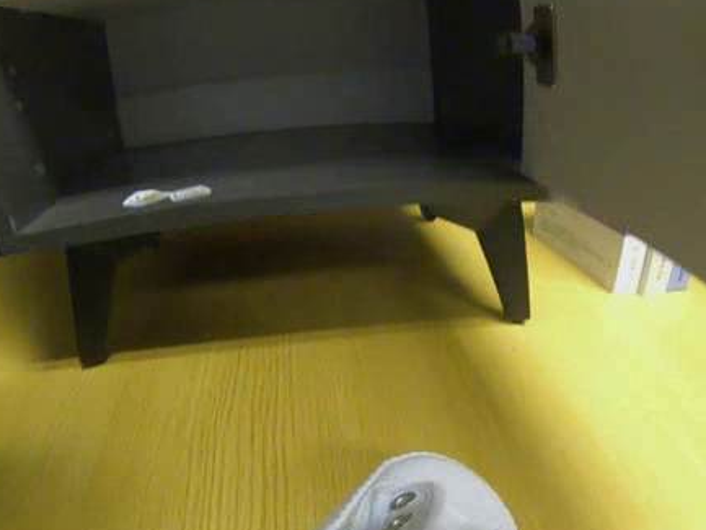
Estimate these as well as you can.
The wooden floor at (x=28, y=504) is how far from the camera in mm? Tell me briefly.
Approximately 224 mm.
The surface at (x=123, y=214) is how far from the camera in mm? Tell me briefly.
Approximately 302 mm.
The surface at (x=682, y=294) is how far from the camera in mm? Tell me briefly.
Approximately 446 mm.
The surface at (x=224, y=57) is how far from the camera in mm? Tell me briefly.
Approximately 528 mm.
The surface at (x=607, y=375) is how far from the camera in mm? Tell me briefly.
Approximately 329 mm.
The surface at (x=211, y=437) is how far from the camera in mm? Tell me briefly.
Approximately 280 mm.
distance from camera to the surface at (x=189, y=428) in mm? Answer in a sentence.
It's 288 mm away.
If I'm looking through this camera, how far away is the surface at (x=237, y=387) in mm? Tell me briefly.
Roughly 325 mm from the viewpoint.
